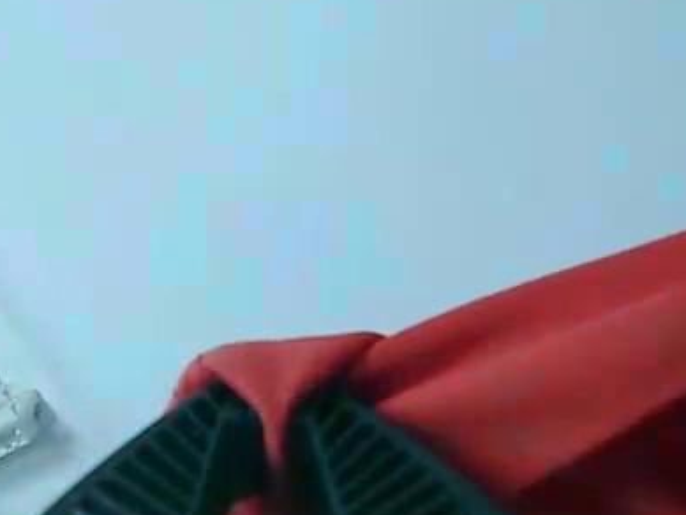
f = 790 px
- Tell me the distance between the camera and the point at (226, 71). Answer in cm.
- 57.1 cm
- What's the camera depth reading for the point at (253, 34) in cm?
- 56.4 cm
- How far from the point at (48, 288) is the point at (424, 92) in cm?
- 32.7 cm
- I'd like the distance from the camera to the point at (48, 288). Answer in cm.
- 62.2 cm
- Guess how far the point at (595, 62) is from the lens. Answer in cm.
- 55.8 cm
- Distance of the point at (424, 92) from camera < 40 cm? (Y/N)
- N
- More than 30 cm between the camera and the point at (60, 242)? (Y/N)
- Y
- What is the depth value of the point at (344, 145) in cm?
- 58.2 cm
